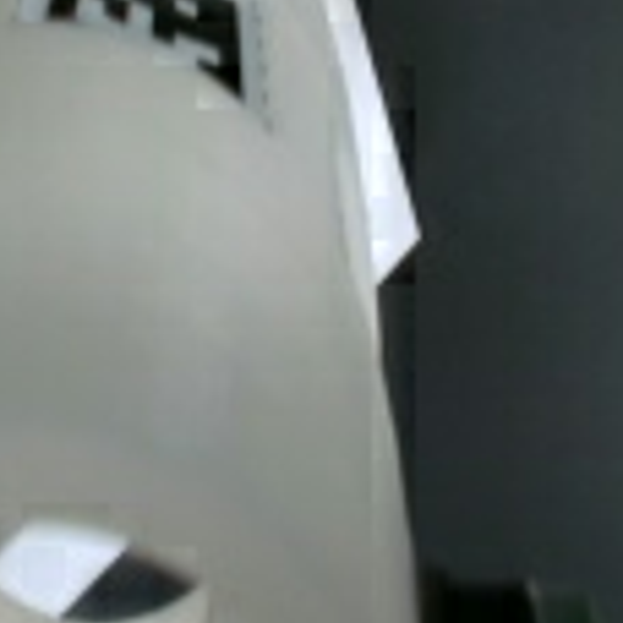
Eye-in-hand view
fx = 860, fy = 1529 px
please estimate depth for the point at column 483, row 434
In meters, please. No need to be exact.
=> around 0.34 m
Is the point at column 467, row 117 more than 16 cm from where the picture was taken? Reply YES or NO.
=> YES
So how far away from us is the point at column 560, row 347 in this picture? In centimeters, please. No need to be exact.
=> around 34 cm
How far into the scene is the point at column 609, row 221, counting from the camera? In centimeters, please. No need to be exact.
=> around 34 cm
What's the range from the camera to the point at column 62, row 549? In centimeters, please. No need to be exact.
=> around 28 cm
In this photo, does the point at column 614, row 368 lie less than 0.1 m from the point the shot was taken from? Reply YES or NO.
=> NO
